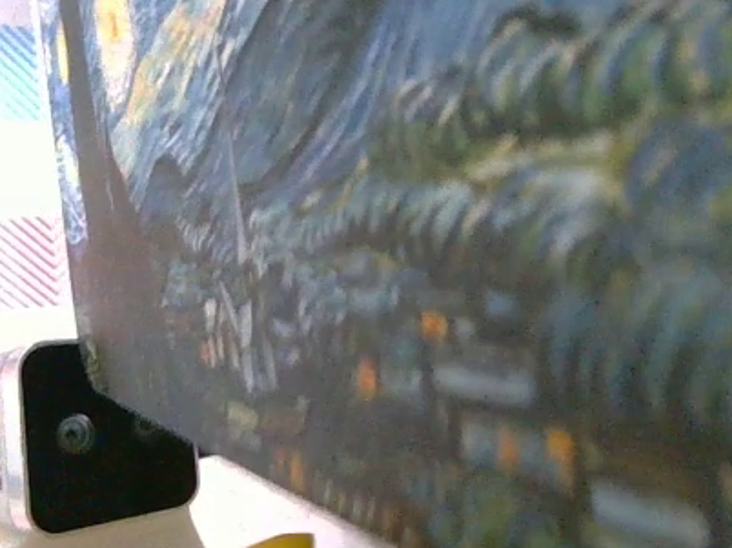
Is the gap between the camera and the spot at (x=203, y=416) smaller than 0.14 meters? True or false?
true

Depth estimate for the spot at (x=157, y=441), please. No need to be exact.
0.17 meters

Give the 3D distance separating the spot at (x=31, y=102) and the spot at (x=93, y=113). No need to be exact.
0.62 meters

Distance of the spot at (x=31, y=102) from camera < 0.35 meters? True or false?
false

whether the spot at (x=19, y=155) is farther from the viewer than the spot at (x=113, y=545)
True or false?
true

